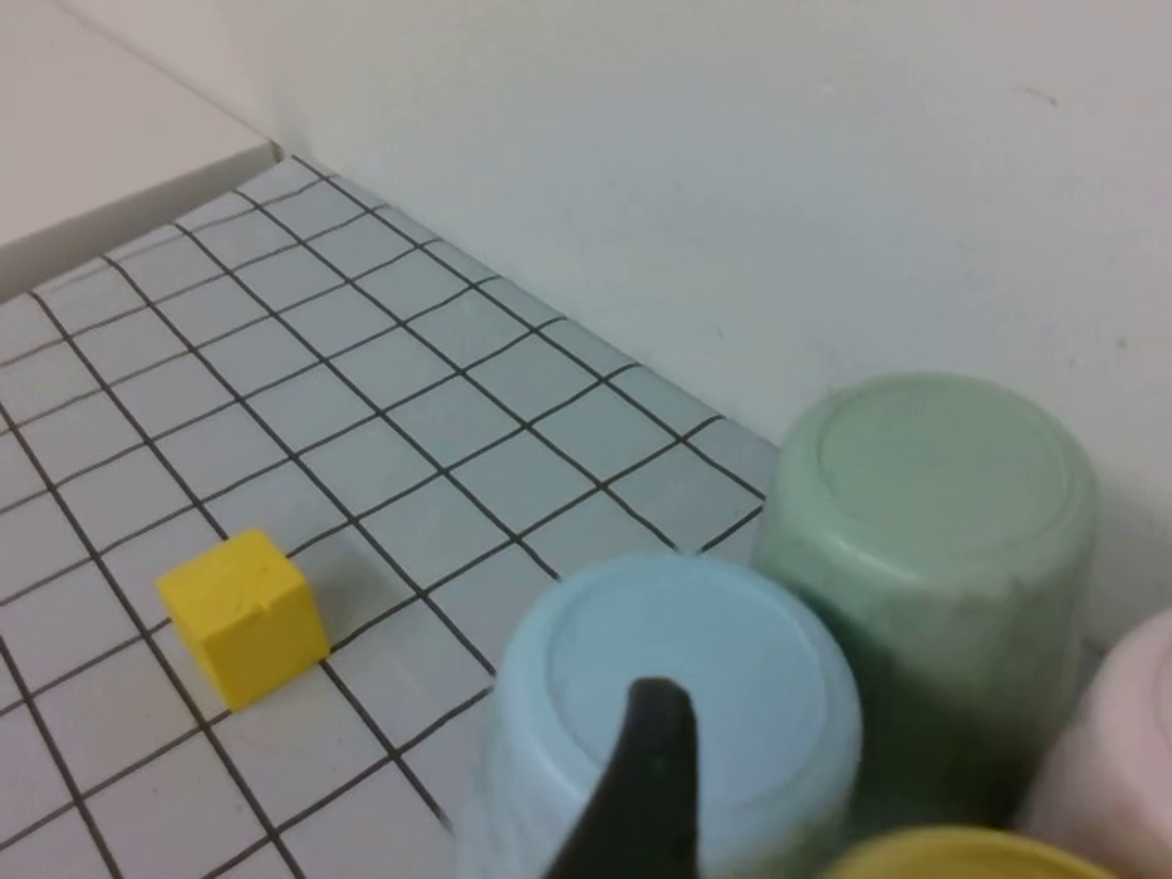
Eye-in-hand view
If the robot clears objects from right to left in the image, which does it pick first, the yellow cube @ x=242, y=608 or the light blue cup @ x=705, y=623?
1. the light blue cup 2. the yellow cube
1.
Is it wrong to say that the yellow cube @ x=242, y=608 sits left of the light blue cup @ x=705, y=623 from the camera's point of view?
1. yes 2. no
2.
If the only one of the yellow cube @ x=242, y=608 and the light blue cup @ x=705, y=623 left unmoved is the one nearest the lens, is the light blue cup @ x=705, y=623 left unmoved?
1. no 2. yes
2.
